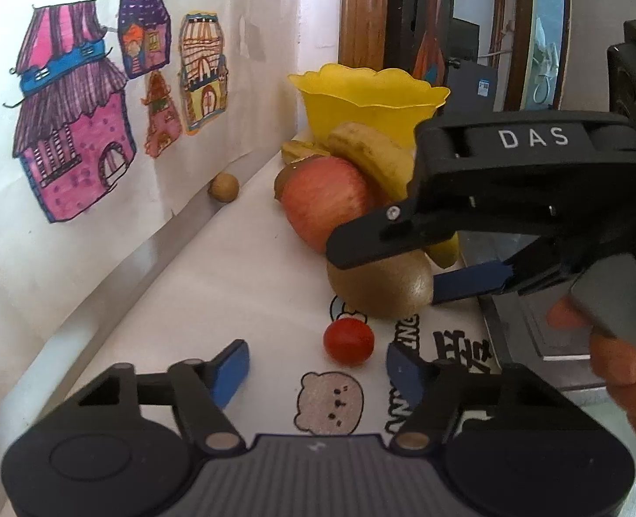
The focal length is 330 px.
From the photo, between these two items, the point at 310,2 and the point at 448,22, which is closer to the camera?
the point at 310,2

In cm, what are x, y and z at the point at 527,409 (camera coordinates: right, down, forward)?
(5.2, 3.7, 6.1)

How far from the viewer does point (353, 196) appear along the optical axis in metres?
0.20

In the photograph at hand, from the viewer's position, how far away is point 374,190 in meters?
0.21

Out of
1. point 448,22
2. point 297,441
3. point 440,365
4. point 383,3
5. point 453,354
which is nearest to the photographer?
point 297,441

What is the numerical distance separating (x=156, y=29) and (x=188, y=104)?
6.9cm

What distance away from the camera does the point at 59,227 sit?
0.12 m

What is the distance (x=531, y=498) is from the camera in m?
0.04

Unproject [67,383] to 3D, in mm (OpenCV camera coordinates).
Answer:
(-137, 67, 128)

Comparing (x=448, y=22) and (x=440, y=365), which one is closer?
(x=440, y=365)

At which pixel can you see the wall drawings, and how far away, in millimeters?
(75, 140), 119 millimeters

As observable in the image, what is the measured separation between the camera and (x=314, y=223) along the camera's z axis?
0.20 meters

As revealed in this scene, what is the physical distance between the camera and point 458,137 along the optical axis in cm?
7.3

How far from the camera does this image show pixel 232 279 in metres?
0.21

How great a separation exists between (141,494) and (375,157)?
201 millimetres

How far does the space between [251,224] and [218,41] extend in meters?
0.17

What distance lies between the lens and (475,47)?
5.418 ft

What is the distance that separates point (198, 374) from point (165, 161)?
0.516ft
